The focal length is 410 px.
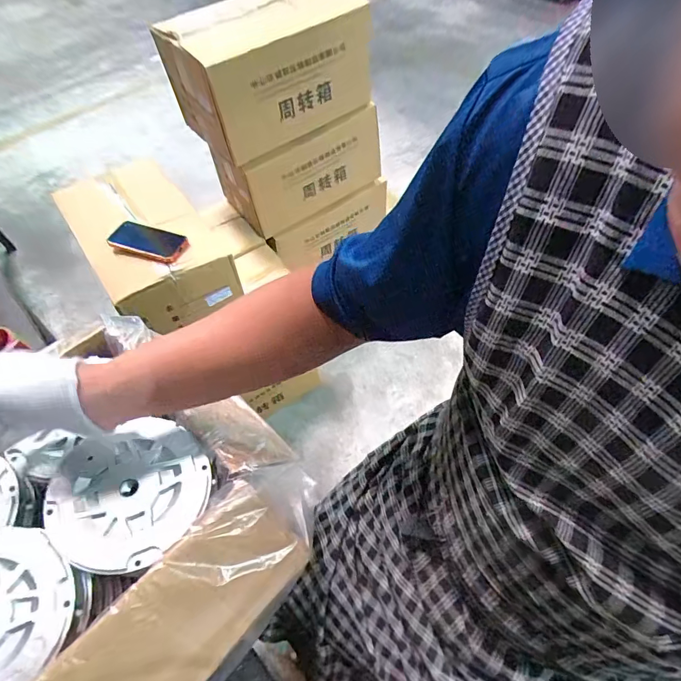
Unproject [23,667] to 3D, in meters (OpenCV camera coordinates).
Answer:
(-0.242, 0.252, 0.306)

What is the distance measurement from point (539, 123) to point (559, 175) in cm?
2.4

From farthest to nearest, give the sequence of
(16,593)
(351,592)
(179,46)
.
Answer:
(179,46)
(351,592)
(16,593)

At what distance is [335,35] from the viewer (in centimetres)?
98.4

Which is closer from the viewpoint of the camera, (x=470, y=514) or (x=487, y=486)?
(x=487, y=486)

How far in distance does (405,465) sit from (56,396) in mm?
354

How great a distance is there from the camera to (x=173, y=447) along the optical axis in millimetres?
400

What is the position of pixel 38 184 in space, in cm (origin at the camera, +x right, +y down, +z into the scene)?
(-141.5, -71.9, 209.5)

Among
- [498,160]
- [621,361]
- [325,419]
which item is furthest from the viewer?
[325,419]

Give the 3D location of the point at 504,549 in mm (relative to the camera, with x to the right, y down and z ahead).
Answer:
(126, 161, 297)

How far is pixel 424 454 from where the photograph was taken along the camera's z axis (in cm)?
47.9

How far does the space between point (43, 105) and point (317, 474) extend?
7.583 feet

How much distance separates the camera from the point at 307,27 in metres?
0.93

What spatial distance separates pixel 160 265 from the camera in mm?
869

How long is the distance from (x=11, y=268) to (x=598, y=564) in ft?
7.50

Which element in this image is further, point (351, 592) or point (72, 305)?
point (72, 305)

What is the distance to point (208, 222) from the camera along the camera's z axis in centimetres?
118.8

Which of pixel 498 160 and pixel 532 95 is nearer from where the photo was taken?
pixel 532 95

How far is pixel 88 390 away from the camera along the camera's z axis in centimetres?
32.4

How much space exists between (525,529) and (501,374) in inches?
4.74

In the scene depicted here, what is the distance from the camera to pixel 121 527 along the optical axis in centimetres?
35.7

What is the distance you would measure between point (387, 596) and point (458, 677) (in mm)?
110

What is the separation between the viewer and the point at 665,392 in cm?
17.3
